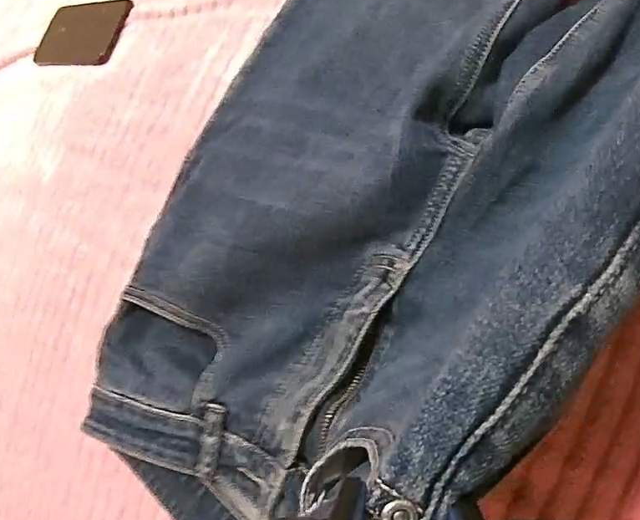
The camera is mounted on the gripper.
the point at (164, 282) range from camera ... 455 millimeters
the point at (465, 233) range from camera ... 338 millimeters
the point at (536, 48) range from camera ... 340 millimeters
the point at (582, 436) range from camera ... 288 millimeters
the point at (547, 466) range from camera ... 293 millimeters
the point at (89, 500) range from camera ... 489 millimeters
